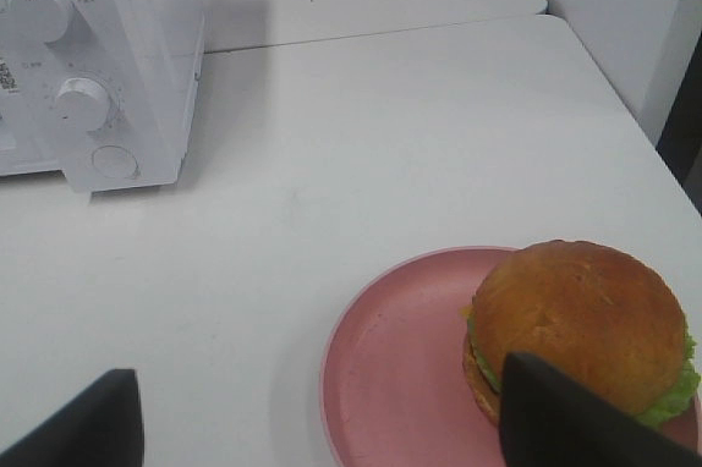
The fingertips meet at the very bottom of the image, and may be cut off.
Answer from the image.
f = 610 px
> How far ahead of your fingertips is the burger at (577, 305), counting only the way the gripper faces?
16.9 centimeters
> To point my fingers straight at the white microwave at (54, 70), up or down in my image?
up
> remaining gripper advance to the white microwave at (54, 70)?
37.0 centimeters
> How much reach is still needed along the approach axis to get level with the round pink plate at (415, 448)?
19.3 centimeters
